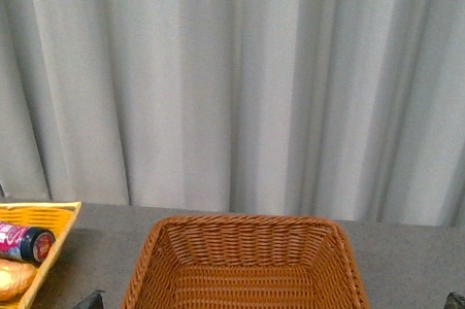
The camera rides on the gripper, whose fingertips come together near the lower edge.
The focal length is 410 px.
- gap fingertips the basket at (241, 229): 17in
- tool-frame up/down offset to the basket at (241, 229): down 9in
